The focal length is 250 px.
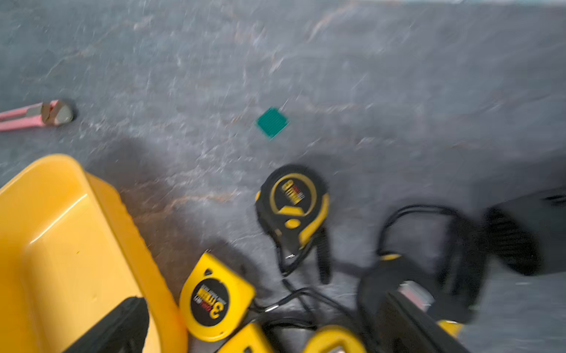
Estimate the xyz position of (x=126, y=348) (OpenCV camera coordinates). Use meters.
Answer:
(-0.051, 0.052, 0.077)

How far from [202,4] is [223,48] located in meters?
0.095

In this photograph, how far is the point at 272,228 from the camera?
214 millimetres

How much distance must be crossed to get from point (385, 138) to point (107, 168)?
32.5 centimetres

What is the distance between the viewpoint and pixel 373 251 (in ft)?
0.750

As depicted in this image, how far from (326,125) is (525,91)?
0.187 metres

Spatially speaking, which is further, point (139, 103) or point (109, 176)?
point (139, 103)

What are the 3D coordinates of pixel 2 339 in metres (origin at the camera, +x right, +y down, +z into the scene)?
(-0.256, 0.139, 0.205)

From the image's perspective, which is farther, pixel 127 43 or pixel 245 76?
pixel 127 43

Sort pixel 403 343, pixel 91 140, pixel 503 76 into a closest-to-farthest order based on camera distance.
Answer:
1. pixel 403 343
2. pixel 503 76
3. pixel 91 140

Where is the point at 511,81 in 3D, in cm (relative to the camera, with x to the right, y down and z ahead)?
(22.2, -8.7, 26.2)

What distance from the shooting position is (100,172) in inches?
11.48

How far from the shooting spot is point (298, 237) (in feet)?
0.681

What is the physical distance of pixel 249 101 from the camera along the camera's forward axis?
0.295 metres

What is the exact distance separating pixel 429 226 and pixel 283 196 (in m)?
0.130

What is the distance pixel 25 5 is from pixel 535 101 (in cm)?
79.2

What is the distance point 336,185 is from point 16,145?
1.466ft

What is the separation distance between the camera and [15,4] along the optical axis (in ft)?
1.439

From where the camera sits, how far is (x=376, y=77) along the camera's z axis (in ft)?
0.926

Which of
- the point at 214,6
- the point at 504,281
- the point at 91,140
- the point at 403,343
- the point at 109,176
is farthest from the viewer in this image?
the point at 214,6

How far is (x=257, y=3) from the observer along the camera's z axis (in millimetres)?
344

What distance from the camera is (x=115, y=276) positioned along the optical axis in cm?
24.7

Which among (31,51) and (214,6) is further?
(31,51)
